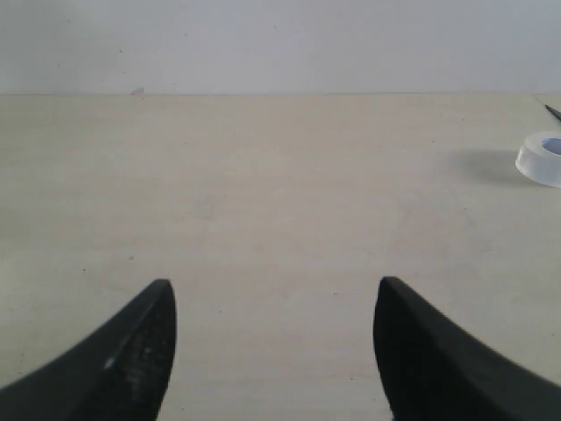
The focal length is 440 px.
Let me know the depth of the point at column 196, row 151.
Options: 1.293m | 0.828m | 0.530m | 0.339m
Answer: 0.530m
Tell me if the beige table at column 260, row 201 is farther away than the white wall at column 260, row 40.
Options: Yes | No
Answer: No
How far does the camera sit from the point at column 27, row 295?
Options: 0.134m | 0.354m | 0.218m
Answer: 0.354m
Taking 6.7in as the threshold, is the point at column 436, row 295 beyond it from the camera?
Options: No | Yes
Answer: Yes
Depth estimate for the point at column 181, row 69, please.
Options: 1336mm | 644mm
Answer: 644mm
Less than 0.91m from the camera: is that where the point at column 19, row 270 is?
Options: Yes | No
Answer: Yes
